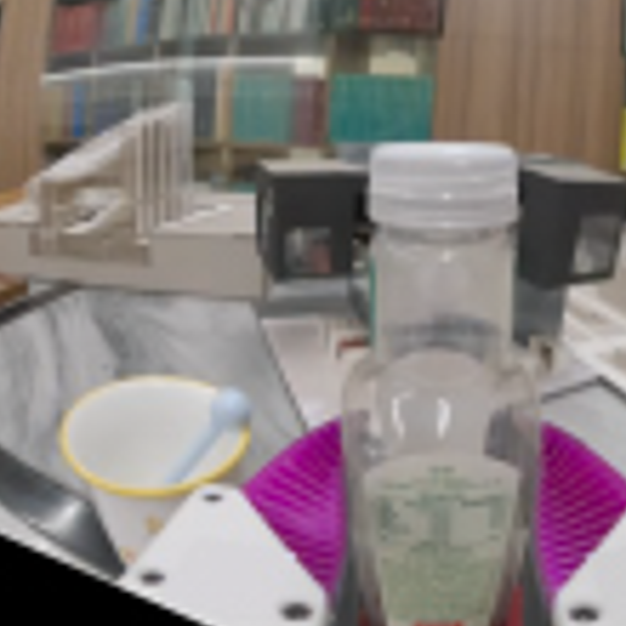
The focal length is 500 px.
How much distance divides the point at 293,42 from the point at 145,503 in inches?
82.40

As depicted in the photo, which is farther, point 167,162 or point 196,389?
point 167,162

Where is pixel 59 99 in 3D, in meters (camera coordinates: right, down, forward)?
(-1.548, -1.101, 2.405)

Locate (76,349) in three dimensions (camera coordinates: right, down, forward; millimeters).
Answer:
(-262, 50, 499)

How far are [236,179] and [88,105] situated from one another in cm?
104.8

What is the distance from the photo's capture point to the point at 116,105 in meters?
2.290

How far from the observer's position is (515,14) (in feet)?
5.151

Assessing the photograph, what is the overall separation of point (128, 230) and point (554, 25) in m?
1.773

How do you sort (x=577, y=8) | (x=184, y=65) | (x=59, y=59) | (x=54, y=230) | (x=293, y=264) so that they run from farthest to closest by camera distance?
1. (x=59, y=59)
2. (x=184, y=65)
3. (x=577, y=8)
4. (x=54, y=230)
5. (x=293, y=264)

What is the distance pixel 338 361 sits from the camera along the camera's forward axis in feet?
1.563

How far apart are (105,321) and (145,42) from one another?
2.115 metres

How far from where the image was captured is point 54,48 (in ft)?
7.619

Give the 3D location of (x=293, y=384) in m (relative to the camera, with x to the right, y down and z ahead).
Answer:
(-0.019, 0.063, 0.441)

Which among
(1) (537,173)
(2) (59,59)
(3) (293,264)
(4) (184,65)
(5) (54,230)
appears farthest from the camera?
(2) (59,59)

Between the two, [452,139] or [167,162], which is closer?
[167,162]

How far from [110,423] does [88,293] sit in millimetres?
470

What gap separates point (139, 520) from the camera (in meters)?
0.202

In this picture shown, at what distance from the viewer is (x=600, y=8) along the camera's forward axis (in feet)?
4.732

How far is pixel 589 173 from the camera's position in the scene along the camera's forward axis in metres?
0.356

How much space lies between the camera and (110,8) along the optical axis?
2.128 metres

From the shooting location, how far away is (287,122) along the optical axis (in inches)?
79.84

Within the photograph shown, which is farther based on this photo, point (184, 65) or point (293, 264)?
point (184, 65)

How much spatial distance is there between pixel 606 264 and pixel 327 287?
0.393m
